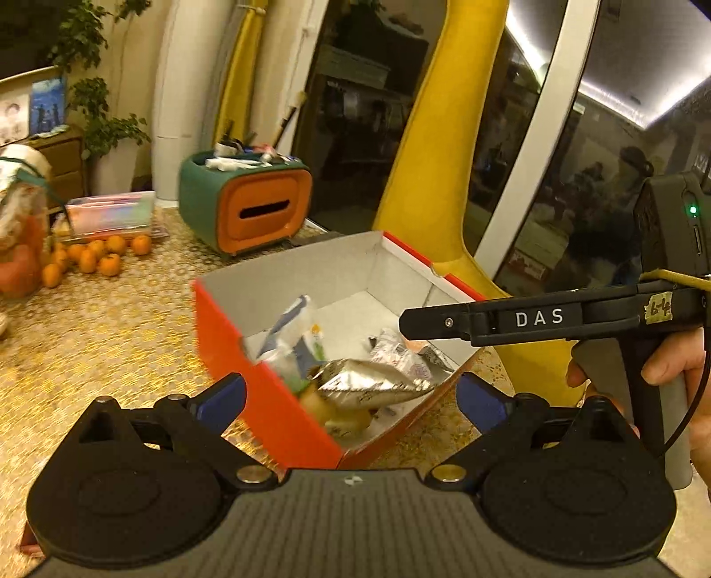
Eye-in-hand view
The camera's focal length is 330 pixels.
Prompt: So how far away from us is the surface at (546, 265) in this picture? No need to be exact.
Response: Roughly 117 centimetres.

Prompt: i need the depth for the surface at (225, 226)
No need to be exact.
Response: Roughly 45 centimetres.

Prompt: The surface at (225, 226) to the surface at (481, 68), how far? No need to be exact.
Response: Roughly 51 centimetres.

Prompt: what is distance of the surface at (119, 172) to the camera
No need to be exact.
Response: Roughly 126 centimetres.

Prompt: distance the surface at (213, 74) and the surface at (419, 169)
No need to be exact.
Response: Roughly 129 centimetres.

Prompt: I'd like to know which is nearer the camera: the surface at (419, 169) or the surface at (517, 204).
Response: The surface at (419, 169).

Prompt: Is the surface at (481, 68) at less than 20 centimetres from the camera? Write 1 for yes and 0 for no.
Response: 0

